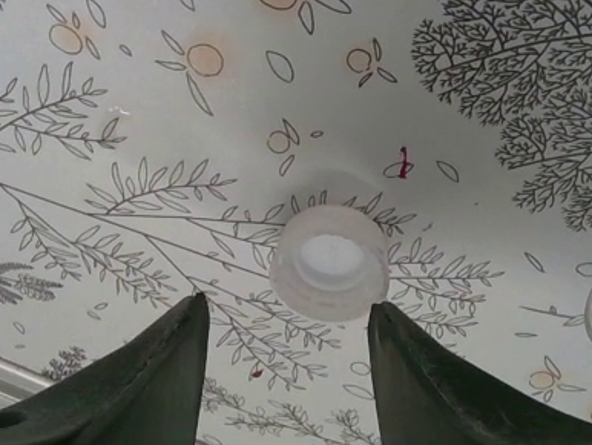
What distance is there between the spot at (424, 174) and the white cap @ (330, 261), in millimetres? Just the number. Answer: 33
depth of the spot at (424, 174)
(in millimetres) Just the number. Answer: 151
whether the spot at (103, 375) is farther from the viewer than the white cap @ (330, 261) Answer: No.
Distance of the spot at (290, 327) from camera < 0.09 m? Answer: No.
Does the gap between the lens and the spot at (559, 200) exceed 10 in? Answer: No.
